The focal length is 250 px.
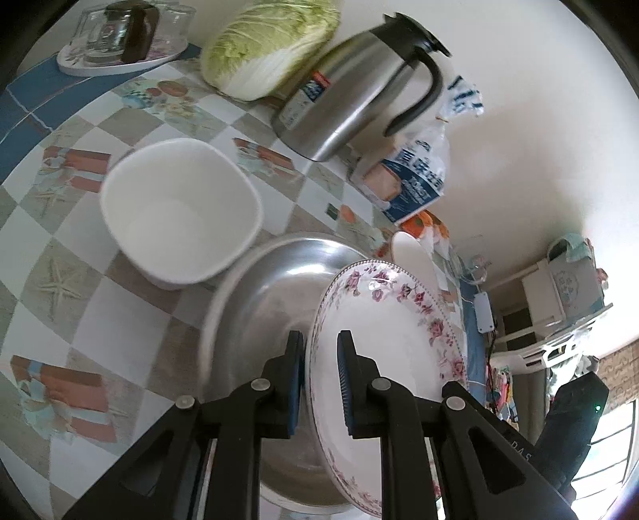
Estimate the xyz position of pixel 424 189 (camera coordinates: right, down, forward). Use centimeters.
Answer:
(17.4, -14.0, 35.7)

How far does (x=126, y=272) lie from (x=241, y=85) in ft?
0.94

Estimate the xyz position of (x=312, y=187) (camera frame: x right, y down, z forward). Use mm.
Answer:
(-9, -121, 325)

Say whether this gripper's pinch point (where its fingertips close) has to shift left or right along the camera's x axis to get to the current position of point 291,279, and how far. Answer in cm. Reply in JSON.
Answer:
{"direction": "left", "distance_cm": 2.2}

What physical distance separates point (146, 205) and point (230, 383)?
16.2 centimetres

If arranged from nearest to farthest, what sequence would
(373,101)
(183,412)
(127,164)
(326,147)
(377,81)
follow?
(183,412)
(127,164)
(377,81)
(373,101)
(326,147)

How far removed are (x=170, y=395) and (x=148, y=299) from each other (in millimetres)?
73

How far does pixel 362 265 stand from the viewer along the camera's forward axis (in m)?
0.16

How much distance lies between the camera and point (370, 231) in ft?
1.23

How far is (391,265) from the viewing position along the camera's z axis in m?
0.18

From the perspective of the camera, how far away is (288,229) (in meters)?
0.27

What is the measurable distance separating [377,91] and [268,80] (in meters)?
0.15

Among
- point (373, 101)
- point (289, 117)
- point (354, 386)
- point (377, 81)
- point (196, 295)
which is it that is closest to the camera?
point (354, 386)

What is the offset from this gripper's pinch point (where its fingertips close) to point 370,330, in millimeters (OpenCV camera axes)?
(40, 7, 50)

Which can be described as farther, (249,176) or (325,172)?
(325,172)

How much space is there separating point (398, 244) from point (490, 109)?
38.3cm

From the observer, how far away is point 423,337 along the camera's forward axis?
0.676ft

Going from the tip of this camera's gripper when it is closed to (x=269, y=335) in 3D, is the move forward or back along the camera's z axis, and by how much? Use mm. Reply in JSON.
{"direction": "forward", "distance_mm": 46}

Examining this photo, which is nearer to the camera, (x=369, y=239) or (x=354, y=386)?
(x=354, y=386)

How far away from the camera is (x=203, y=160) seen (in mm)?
165

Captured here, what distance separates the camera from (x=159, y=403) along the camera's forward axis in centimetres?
13.0

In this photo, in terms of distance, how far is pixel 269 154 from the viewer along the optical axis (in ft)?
0.97

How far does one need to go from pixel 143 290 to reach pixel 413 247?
0.33 metres

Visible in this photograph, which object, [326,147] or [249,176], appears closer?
[249,176]

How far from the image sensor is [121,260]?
0.15m

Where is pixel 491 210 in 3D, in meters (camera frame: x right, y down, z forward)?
(0.459, -0.171, 0.516)

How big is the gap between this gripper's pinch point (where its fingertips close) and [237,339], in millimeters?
62
